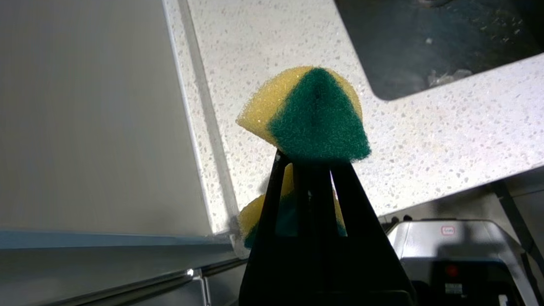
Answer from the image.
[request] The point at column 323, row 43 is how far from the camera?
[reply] ~0.32 metres
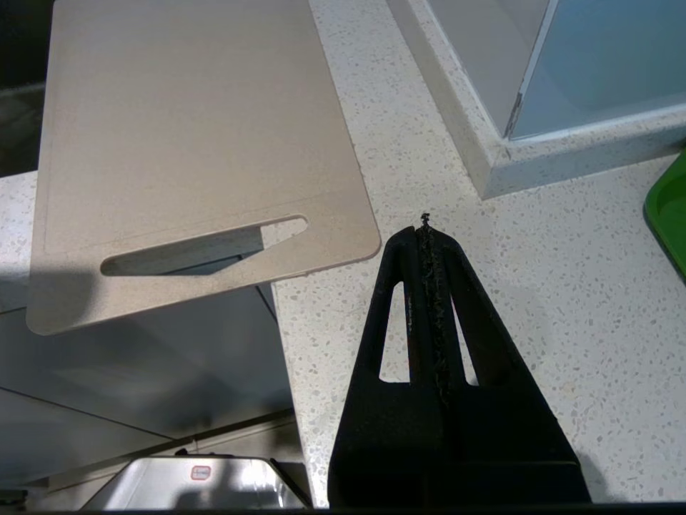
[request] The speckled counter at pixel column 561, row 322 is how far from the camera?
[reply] ~0.30 metres
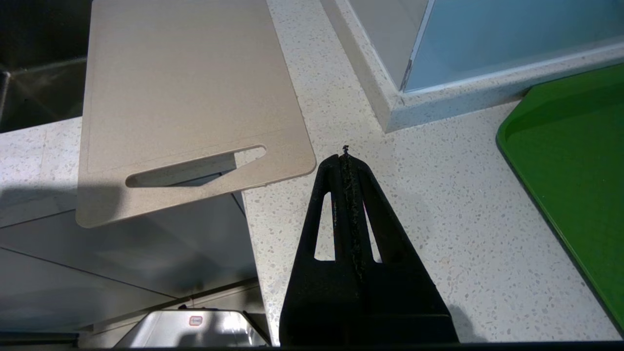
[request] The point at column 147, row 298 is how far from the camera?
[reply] ~0.85 metres
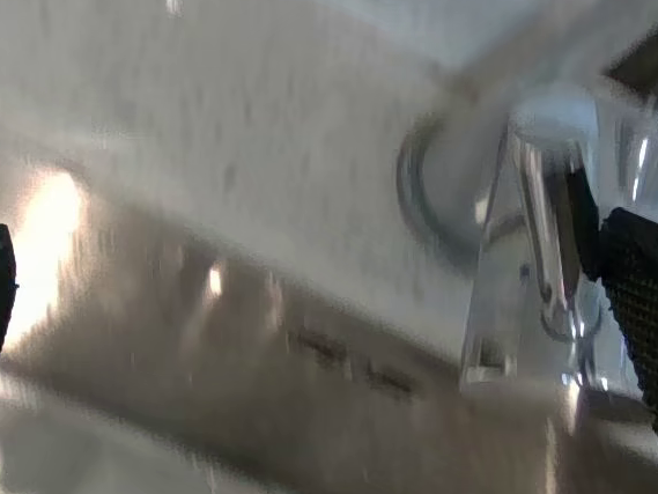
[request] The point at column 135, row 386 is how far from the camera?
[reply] ~0.33 metres
